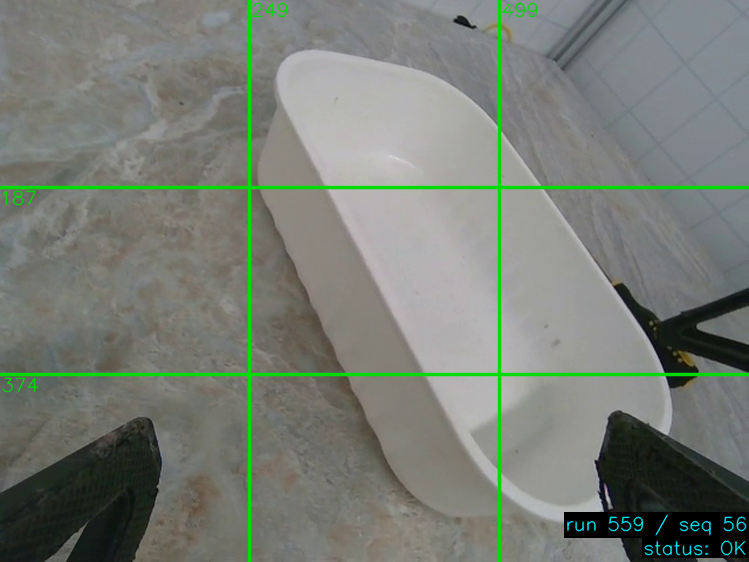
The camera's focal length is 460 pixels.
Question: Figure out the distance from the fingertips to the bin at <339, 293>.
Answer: 0.106 m

